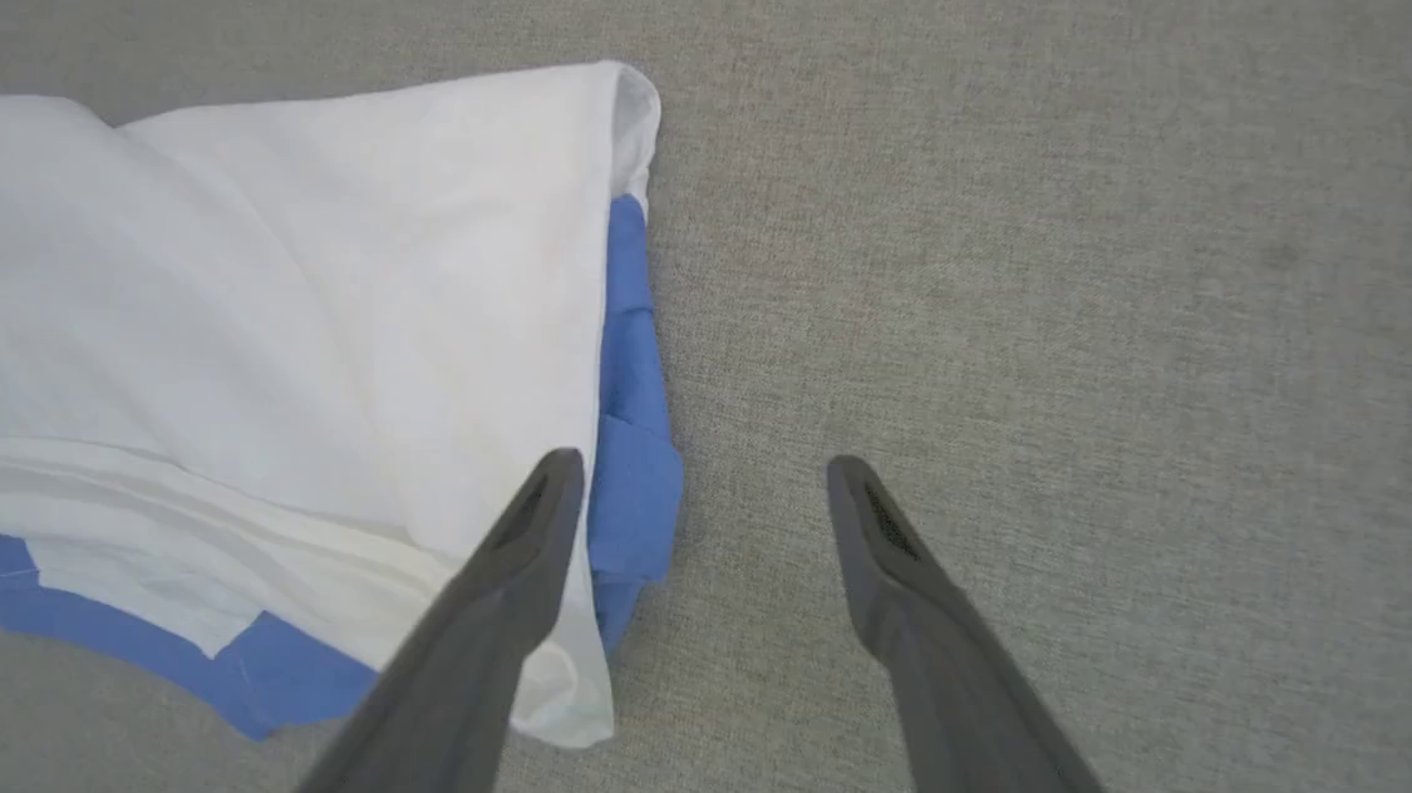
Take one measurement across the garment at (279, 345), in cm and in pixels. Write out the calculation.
True size ≈ 20.2 cm
Edges: (279, 102), (279, 725)
Size in the image = 725 − 102 = 623 px
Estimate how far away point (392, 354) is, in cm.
16.9
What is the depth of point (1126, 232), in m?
0.15
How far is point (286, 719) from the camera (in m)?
0.18
